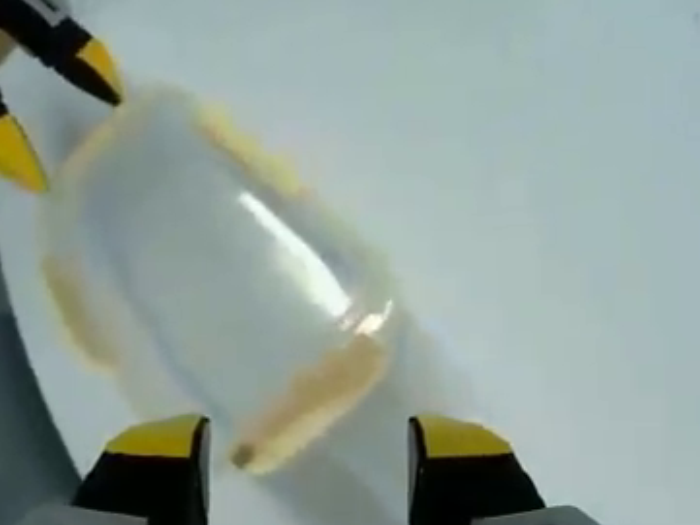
From the camera's viewpoint, the closer of the surface at column 216, row 272 and the surface at column 43, row 140 is the surface at column 216, row 272.
From the camera's viewpoint, the closer of the surface at column 625, row 136 and the surface at column 625, row 2 is the surface at column 625, row 136.
From the camera's viewpoint, the closer of the surface at column 154, row 165 and the surface at column 225, row 2 is the surface at column 154, row 165.
The depth of the surface at column 272, row 35 is 28.6 centimeters.
The surface at column 225, row 2 and the surface at column 154, row 165 sit about 18.4 centimeters from each other.
A string stretched from the surface at column 216, row 272 to the surface at column 625, row 2 would measure 39.3 centimeters.
